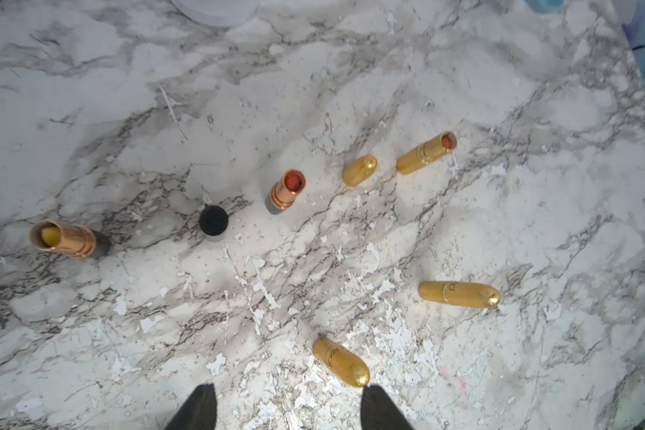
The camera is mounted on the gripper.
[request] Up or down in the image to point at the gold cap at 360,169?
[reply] Go up to aim at the gold cap at 360,169.
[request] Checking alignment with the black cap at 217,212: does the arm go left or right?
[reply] Left for the black cap at 217,212.
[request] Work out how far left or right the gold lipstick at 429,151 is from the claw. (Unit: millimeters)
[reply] About 121 mm right, I think.
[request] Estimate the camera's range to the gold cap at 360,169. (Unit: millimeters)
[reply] Maybe 244 mm.
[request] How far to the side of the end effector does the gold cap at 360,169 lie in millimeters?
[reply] 63 mm right to line up with the gold cap at 360,169.
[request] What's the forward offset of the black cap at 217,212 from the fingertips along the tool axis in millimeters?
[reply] It's 118 mm.
